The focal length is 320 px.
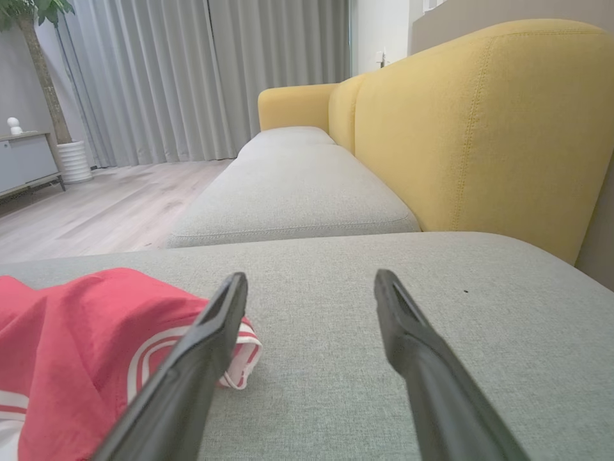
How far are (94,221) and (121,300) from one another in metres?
2.07

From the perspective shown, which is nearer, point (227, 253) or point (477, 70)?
point (227, 253)

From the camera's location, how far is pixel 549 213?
23.87 inches

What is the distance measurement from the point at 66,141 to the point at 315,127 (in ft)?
7.99

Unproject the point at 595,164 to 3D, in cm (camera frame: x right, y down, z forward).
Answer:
(53.0, -12.3, 57.3)

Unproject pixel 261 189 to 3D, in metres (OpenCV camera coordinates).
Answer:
(-0.114, -0.101, 0.802)

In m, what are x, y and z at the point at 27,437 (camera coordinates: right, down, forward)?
(-0.141, 0.104, 0.144)

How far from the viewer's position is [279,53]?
3.51 meters

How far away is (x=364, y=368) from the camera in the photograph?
9.22 inches

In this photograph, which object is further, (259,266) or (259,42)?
(259,42)

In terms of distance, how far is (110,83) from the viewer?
11.518ft

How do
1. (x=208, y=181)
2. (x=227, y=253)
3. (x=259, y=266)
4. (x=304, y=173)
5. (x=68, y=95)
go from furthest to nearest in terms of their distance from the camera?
1. (x=68, y=95)
2. (x=208, y=181)
3. (x=304, y=173)
4. (x=227, y=253)
5. (x=259, y=266)

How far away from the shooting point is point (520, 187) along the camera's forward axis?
0.59 m

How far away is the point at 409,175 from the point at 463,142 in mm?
224

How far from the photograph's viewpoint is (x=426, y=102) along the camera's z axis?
71.1 centimetres

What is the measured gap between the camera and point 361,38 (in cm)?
287.9

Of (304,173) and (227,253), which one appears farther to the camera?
(304,173)

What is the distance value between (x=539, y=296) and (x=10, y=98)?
3772 millimetres

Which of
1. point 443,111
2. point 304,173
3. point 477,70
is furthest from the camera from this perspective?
point 304,173

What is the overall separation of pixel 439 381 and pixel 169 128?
13.708 feet

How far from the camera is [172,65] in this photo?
348.1 cm

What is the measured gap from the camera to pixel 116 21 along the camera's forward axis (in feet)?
10.93

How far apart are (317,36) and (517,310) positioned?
383.1cm
